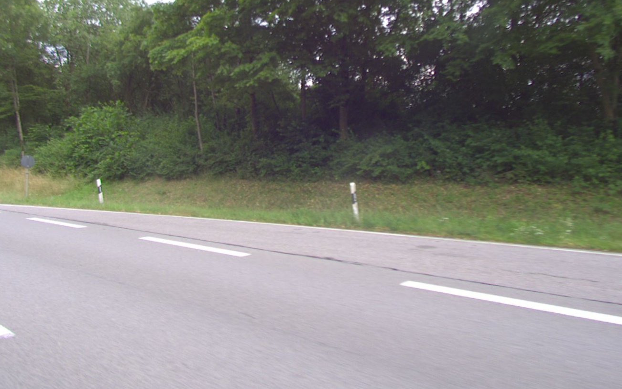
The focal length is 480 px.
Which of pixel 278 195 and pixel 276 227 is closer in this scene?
pixel 276 227

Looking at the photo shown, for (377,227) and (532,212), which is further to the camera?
(532,212)

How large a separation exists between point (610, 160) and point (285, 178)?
10645 millimetres

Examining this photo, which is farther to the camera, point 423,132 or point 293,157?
point 293,157

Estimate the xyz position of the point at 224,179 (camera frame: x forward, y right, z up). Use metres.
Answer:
(20.18, -3.68, 0.64)

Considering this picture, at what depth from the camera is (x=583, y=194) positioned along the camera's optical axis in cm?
1281

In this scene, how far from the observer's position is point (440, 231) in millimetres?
10057

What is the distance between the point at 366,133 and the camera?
65.8ft

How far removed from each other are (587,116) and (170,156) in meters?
16.6

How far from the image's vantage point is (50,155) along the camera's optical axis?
27674 mm

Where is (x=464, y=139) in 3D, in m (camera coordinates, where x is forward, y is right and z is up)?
(15.65, 5.00, 1.75)

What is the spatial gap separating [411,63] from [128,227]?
1275cm

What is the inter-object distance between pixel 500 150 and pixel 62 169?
2383 centimetres

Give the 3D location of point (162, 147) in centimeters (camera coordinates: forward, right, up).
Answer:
(2316, -735, 226)

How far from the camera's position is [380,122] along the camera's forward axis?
19918 millimetres

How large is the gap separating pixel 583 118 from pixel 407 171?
5808 millimetres

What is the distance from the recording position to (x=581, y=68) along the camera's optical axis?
1671 cm

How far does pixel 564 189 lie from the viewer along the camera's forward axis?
1323 cm

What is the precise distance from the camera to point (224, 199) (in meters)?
18.2

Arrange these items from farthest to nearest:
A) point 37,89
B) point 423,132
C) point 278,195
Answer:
1. point 37,89
2. point 278,195
3. point 423,132

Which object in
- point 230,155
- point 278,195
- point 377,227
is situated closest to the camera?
point 377,227

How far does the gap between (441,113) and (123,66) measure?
18.1m

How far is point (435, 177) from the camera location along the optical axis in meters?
15.8
